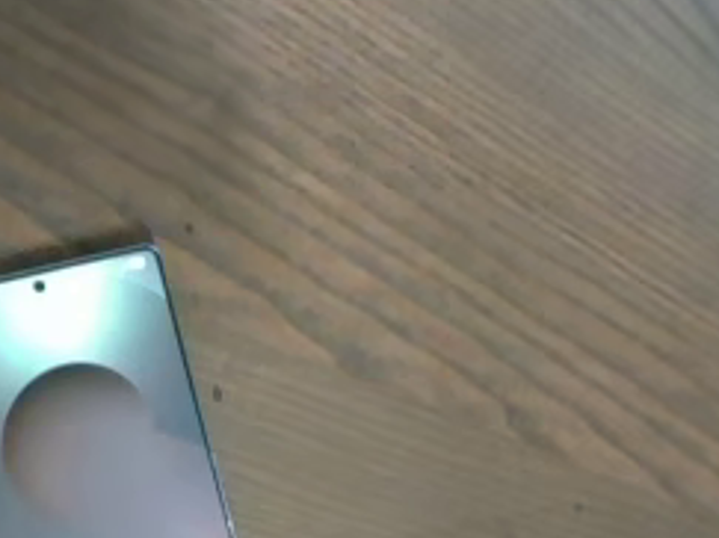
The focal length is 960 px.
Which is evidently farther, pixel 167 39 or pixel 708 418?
pixel 708 418

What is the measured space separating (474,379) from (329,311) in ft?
0.227

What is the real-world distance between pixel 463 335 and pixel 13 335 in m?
0.173

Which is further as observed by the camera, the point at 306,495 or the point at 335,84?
the point at 335,84

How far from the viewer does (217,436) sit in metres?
0.300

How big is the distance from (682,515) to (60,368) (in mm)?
289

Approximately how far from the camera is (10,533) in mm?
250

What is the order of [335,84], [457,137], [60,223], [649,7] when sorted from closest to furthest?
[60,223]
[335,84]
[457,137]
[649,7]

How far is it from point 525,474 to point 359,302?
99 millimetres

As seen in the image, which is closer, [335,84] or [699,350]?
[335,84]

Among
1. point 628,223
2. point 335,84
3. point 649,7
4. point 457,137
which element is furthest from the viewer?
point 649,7

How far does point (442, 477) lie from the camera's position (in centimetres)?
35.1

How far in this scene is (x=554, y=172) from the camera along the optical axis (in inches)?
16.03

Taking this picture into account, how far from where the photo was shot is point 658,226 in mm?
442

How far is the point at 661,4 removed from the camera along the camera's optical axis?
464mm

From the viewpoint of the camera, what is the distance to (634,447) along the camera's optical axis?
0.414 m

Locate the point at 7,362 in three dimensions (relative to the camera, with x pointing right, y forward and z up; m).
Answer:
(-0.097, 0.255, -0.026)

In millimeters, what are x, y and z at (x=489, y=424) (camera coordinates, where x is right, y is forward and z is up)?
(48, 368, -59)

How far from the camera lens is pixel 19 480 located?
0.830 feet

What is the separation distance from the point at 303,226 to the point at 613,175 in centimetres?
16.3

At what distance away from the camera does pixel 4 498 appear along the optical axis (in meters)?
0.250

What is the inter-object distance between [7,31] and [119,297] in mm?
85

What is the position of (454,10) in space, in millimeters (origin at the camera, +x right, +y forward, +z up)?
(35, 387, 99)
